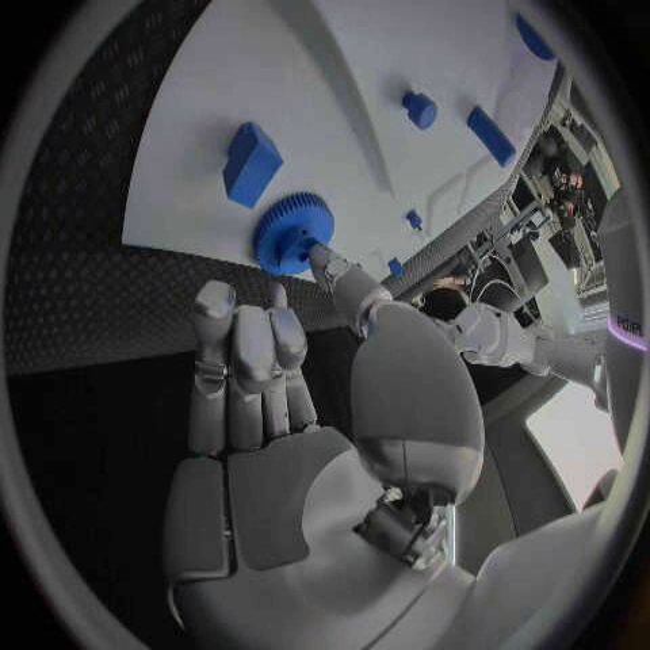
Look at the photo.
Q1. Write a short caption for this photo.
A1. Robot hand reaching toward blue parts

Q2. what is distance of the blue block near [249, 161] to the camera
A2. 5 centimetres.

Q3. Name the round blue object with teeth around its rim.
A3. A gear

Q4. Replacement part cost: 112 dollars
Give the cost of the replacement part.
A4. 112 dollars

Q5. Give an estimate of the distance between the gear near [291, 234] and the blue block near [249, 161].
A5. 6 centimetres.

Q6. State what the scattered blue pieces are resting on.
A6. The blue pieces are resting on a white surface.

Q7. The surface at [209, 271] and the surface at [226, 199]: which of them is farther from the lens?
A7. The surface at [209, 271].

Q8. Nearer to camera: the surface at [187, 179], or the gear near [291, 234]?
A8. The surface at [187, 179].

